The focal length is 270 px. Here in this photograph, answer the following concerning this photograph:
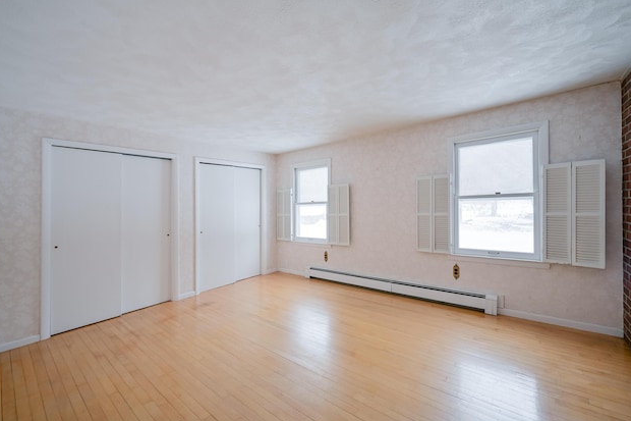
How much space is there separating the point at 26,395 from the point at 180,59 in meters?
2.91

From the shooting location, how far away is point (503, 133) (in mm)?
3390

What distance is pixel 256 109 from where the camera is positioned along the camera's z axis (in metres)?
3.29

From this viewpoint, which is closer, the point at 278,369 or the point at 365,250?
the point at 278,369

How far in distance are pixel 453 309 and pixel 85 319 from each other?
15.5ft

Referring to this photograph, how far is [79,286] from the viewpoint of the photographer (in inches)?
135

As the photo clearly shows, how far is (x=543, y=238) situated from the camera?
10.2 feet

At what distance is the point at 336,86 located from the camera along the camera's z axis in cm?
269

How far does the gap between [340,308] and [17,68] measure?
13.4 feet

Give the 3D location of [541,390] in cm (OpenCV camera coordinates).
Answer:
(170, 135, 208)

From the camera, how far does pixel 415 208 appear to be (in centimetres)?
410

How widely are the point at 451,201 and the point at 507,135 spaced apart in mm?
1022

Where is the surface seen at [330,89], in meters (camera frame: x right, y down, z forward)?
(0.15, -1.22, 2.76)

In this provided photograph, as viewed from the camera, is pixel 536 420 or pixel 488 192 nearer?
pixel 536 420

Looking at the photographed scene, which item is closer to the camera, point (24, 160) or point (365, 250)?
point (24, 160)

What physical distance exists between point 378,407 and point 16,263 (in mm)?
3899

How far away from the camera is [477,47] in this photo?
82.4 inches

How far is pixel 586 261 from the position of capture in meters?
2.86

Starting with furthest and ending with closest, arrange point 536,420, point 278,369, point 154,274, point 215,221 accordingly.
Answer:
1. point 215,221
2. point 154,274
3. point 278,369
4. point 536,420

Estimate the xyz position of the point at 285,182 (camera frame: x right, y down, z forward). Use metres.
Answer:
(-0.64, -0.59, 5.85)

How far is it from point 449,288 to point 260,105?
3.46m

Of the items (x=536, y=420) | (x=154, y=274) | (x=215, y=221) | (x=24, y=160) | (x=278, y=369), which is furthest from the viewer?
(x=215, y=221)

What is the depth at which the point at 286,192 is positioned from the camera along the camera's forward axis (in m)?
5.76
